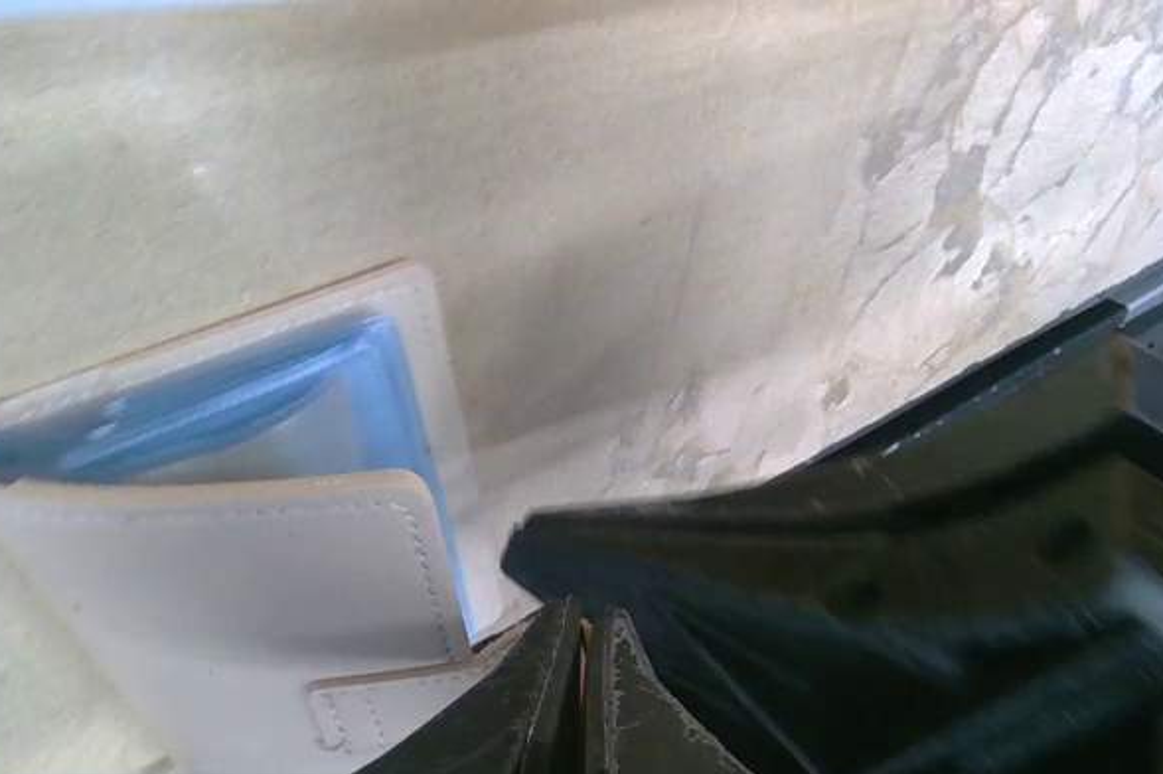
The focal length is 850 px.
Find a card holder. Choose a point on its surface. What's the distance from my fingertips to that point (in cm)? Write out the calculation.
Where the fingertips would meet: pixel (587, 621), depth ≈ 14.8 cm
Card holder: pixel (285, 399), depth ≈ 15.6 cm
Ahead = object depth − fingertip depth = 15.6 − 14.8 = 0.8 cm
Right of the fingertips ≈ -5.6 cm
Down from the fingertips ≈ -3.9 cm
Straight-line distance = √(ahead² + right² + down²) = √(0.8² + (-5.6)² + (-3.9)²) = 6.9 cm
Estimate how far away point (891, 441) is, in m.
0.33
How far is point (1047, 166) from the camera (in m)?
0.29
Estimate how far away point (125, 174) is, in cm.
12.5
